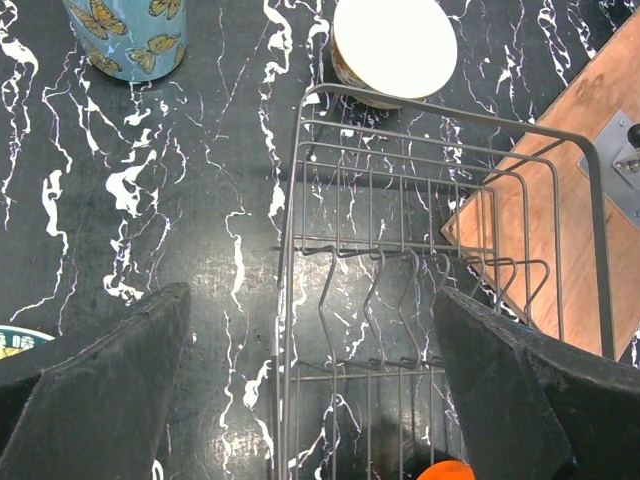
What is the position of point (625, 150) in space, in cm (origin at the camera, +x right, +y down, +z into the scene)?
(32.8, -9.6, 46.2)

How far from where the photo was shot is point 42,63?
349 mm

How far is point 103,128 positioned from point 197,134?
75 millimetres

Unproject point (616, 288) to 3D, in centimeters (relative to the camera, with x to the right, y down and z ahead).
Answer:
(30.7, 5.0, 44.4)

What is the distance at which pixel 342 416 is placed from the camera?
36.1 cm

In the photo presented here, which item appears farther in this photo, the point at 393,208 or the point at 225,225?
the point at 393,208

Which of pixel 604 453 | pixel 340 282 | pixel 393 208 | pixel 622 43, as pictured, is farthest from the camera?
pixel 622 43

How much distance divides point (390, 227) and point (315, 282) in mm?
90

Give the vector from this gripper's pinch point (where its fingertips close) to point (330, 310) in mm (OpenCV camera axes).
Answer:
(12, 42, 226)

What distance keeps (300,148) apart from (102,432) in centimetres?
33.2

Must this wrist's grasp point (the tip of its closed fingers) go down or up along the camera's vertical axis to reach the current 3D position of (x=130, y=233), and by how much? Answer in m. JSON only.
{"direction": "up", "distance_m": 0.024}

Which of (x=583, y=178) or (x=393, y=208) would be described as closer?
(x=393, y=208)

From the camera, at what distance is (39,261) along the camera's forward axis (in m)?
0.322

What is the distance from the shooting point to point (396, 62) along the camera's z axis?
36.6cm

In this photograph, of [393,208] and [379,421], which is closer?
[379,421]

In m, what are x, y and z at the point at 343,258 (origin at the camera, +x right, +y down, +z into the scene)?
(0.021, 0.017, 0.387)

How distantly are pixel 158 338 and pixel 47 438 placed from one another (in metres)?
0.049

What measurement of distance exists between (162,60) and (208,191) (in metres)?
0.110

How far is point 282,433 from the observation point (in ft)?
1.126

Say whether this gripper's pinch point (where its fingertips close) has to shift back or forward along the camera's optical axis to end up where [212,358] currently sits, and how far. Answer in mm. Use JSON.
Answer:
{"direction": "forward", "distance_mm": 193}

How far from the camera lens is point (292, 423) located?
1.146 ft

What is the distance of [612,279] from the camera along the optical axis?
0.445 meters

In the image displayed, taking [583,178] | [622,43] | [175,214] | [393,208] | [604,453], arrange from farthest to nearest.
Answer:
[622,43] → [583,178] → [393,208] → [175,214] → [604,453]

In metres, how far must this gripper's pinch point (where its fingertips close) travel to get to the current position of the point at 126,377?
0.066

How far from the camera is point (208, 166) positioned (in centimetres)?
37.0

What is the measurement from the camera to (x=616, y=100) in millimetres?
494

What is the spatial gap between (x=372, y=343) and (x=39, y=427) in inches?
12.99
